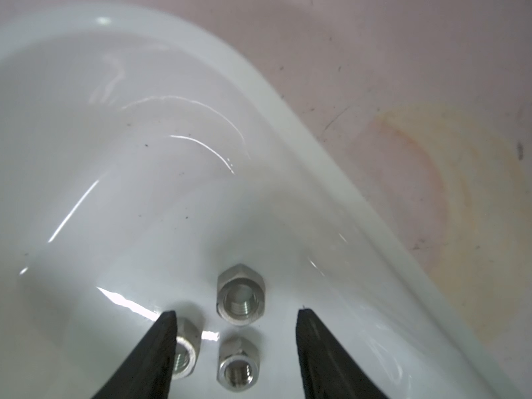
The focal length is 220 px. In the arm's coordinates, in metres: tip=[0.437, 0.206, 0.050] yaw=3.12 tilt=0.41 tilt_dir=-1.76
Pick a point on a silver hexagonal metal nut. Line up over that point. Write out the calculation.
Silver hexagonal metal nut: pixel (188, 338)
Going straight down, the gripper lands at: (232, 300)
Offset right in the image ≈ -0.023 m
Offset up in the image ≈ -0.019 m
Image right, in the arm's axes = (cos(yaw), sin(yaw)) = (cos(3.12), sin(3.12)) = (-1.000, 0.022)
Image up, in the arm's axes = (-sin(yaw), cos(yaw)) = (-0.022, -1.000)
Move = offset right × image right + offset up × image up = -0.023 × (-1.000, 0.022) + (-0.019) × (-0.022, -1.000) = (0.023, 0.018) m
Goal = tip + move = (0.437, 0.206) + (0.023, 0.018) = (0.460, 0.224) m
Length of the move = √(0.023² + 0.018²) = 0.029 m
Lined up already (within 0.02 m)? 0.029 ≥ 0.02, so no
